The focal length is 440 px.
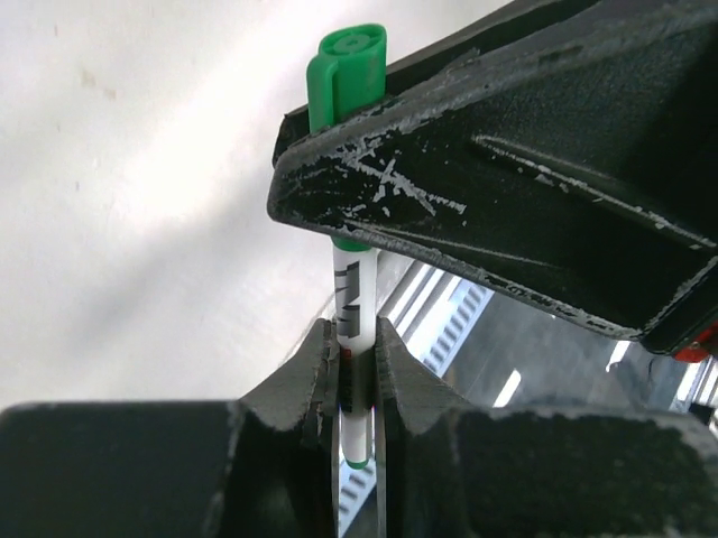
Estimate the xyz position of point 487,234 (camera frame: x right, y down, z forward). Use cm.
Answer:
(2.5, -0.8, 8.7)

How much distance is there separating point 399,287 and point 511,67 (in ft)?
0.94

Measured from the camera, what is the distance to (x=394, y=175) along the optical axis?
0.08m

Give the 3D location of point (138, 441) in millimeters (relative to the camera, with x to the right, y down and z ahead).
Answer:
(-16, 12, 32)

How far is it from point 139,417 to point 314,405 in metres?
0.05

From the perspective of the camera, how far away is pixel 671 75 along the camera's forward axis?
0.07 m

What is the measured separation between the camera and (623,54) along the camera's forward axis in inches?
2.80

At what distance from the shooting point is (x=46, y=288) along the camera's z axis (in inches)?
9.73

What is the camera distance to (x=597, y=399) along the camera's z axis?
18.90 inches

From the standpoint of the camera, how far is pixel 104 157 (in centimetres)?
25.9

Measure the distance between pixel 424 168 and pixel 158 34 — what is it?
0.881ft

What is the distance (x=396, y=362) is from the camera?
0.10m

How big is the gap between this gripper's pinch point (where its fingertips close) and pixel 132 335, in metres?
0.18

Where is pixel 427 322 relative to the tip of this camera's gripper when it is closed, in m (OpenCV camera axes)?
(0.058, 0.023, 0.224)

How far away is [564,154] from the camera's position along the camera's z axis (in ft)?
0.26

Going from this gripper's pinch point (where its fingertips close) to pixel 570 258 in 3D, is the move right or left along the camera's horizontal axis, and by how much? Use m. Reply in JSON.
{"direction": "right", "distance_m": 0.043}

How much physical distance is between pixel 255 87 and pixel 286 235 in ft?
0.34

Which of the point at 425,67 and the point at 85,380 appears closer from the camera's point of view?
the point at 425,67

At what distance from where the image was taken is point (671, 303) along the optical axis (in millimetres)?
86

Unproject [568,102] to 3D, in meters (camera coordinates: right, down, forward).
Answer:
(0.036, -0.029, 0.075)

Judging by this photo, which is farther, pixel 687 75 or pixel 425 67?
pixel 425 67

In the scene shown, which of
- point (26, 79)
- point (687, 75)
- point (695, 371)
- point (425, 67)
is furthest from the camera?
point (695, 371)

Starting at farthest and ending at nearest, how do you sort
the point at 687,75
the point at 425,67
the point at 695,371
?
the point at 695,371
the point at 425,67
the point at 687,75

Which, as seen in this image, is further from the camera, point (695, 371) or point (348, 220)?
point (695, 371)

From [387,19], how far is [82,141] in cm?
24.3

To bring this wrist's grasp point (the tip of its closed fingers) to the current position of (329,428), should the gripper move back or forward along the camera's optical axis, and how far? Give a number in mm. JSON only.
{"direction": "back", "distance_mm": 66}

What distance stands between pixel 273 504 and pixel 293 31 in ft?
1.09
